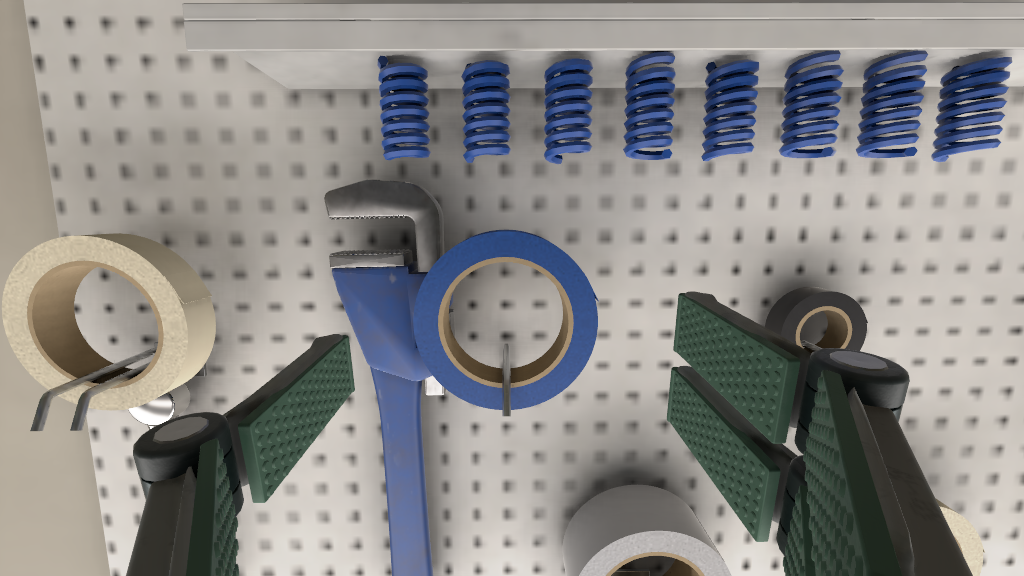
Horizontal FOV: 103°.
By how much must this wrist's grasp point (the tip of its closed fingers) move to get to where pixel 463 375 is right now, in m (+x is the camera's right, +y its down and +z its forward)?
(-0.031, 0.020, 0.083)

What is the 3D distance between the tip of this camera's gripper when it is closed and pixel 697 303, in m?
0.078

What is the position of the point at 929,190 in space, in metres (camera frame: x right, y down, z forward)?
(0.317, -0.074, 0.313)

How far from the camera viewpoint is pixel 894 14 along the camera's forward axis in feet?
0.670

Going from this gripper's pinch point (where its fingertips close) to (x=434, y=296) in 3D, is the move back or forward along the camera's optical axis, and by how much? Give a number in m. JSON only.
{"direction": "forward", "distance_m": 0.074}

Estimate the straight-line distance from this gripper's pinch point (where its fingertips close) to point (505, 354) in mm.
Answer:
120

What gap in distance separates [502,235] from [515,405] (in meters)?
0.107

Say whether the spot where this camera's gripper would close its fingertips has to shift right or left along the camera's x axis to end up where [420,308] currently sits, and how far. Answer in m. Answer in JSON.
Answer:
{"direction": "left", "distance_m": 0.055}

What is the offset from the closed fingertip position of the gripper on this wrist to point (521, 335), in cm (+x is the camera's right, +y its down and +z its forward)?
(0.7, 0.3, 15.1)

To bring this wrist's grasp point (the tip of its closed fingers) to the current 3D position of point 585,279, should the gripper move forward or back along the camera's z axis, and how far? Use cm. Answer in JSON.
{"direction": "forward", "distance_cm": 7.3}

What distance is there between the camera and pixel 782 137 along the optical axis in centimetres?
26.1

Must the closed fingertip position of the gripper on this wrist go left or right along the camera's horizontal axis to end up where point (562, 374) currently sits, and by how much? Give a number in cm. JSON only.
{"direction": "right", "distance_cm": 3.1}

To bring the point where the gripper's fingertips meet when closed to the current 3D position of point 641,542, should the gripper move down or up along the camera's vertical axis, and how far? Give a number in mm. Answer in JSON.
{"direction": "down", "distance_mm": 140}

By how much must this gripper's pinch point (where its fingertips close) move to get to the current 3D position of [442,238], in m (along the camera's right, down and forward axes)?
(-0.048, -0.068, 0.110)

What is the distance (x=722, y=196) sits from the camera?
312 mm

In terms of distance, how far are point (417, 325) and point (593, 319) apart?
0.107 m

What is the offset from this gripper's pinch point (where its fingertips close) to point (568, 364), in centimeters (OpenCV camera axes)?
(3.5, 1.3, 8.3)

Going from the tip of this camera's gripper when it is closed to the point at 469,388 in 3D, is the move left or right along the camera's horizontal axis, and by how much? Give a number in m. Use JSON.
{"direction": "left", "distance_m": 0.027}

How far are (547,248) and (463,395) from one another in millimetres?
105

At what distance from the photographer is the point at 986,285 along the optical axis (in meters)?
0.323
